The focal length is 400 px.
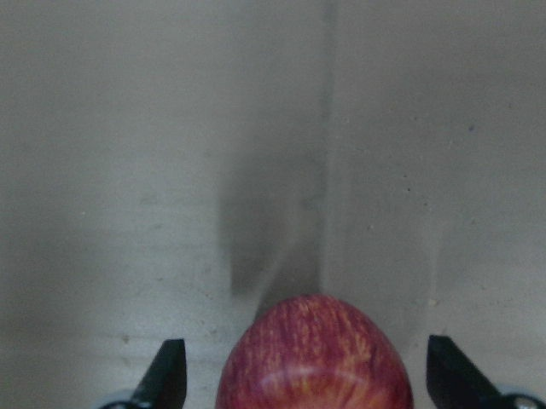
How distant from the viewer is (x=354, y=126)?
0.155 metres

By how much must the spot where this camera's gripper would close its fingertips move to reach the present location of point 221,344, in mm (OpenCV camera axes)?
(-34, -1, 2)

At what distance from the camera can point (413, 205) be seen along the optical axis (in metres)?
0.157

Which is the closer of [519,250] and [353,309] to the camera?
[353,309]

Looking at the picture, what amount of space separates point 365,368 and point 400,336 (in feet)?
0.218

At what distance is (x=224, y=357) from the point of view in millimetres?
163

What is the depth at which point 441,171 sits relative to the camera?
0.511 feet

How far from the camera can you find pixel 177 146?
0.156 metres

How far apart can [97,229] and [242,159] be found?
0.213 ft

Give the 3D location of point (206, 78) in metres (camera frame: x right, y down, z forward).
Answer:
(-0.026, -0.049, 0.154)

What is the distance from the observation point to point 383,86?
15.3 cm

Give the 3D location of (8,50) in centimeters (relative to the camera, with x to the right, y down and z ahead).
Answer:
(-10.4, -6.1, 15.4)

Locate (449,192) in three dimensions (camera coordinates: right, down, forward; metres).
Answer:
(0.069, -0.005, 0.157)

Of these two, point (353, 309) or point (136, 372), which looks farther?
point (136, 372)

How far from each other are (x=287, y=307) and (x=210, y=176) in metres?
0.063

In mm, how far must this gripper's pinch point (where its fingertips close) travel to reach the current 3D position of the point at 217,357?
36

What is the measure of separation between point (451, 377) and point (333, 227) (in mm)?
65

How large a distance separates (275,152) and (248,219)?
0.029 m

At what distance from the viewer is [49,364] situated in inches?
6.44

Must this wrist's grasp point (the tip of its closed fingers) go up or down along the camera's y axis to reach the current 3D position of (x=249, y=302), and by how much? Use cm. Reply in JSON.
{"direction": "up", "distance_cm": 1.9}

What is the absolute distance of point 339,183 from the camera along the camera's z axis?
0.157 metres

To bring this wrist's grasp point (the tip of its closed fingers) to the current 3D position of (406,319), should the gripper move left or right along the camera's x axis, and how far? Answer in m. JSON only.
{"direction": "right", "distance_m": 0.042}

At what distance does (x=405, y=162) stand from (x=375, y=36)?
50 mm

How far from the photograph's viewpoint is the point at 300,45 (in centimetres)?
15.2
